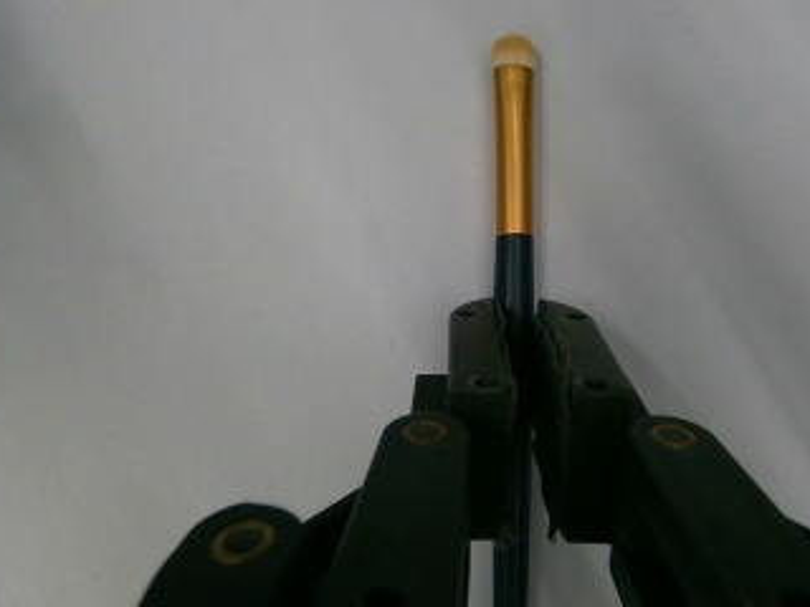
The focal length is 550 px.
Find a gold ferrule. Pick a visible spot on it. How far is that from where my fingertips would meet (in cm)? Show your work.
Where the fingertips would meet: at (503, 336), depth ~ 11.2 cm
Gold ferrule: at (515, 79), depth ~ 11.6 cm
Forward = object depth - fingertip depth = 11.6 - 11.2 = 0.4 cm
Right of the fingertips ~ 0.3 cm
Down from the fingertips ~ -5.4 cm
Total distance = sqrt(forward**2 + right**2 + down**2) = sqrt(0.4**2 + 0.3**2 + (-5.4)**2) = 5.4 cm
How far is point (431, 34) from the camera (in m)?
0.122
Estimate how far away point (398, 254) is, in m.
0.116
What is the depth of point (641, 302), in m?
0.113
